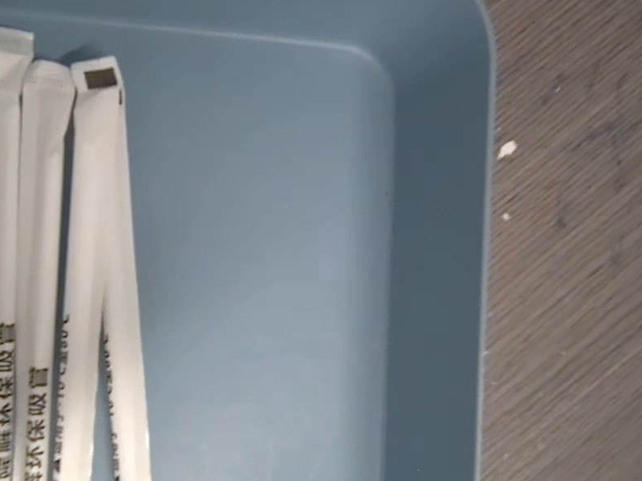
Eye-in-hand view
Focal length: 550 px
Along the camera's viewing axis, the spot at (477, 406) is 17 centimeters out.
Between the spot at (66, 360) and the spot at (480, 303), the distance is 12 centimeters.
The picture puts the spot at (66, 360) at a depth of 15 centimeters.
